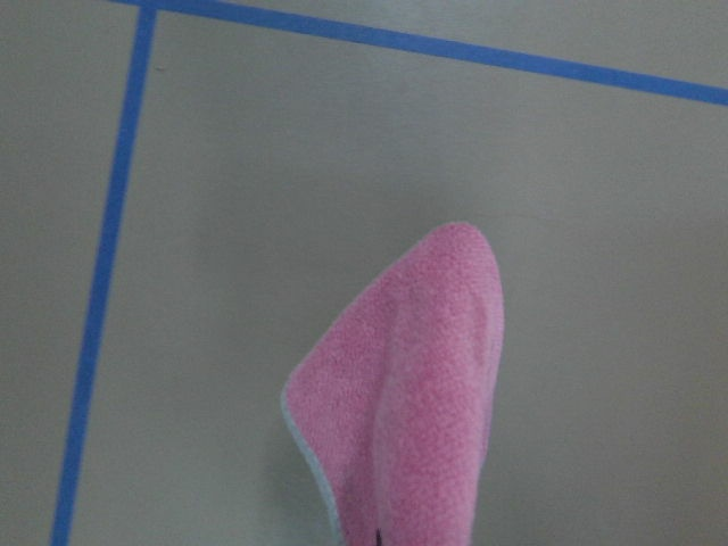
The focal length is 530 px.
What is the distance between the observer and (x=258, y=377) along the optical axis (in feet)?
0.977

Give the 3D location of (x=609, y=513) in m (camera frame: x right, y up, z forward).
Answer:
(0.144, -0.144, 0.311)

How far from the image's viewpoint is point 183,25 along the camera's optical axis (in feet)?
0.957

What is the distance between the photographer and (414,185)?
30.0 centimetres

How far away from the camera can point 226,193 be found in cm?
29.5

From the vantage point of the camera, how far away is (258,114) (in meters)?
0.295

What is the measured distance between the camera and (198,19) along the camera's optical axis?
29.2cm

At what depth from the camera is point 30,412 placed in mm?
291

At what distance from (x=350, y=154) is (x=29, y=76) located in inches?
7.13

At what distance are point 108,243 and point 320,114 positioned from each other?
0.138 meters

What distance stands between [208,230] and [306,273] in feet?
0.196

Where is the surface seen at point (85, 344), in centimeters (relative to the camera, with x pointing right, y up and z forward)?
(-15.5, -4.0, 29.2)

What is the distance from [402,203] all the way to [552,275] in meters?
0.097

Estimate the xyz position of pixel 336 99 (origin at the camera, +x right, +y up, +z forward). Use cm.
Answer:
(-1.7, 9.7, 29.7)

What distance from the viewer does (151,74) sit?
0.291 m

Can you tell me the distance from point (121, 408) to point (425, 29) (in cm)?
27.5

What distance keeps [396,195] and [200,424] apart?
0.560 ft

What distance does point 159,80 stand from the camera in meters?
0.291
